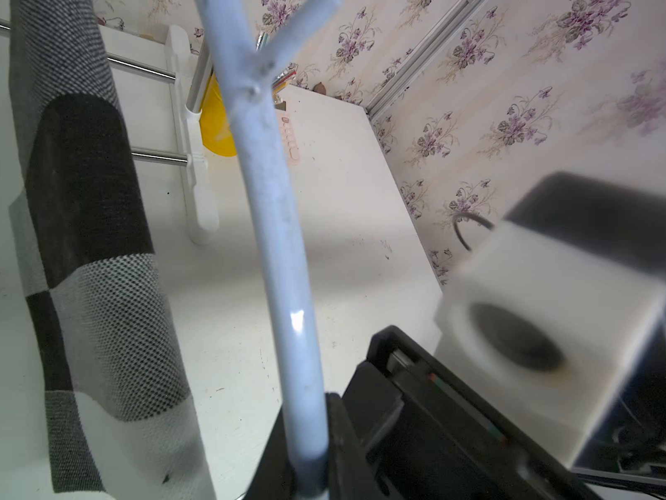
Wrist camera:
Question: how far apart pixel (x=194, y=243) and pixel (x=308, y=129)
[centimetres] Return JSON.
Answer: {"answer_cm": 41.7}

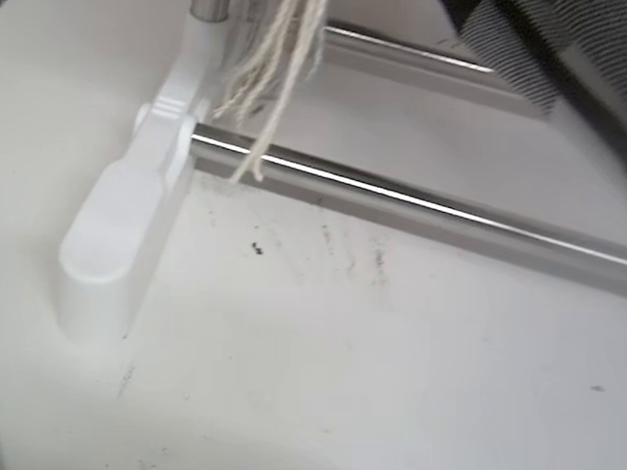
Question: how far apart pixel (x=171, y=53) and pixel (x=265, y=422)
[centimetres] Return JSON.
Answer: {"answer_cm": 28.0}

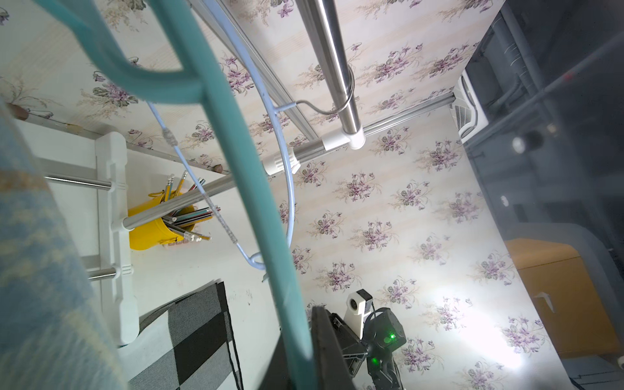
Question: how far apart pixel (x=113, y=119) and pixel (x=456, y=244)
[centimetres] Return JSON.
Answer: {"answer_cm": 114.4}

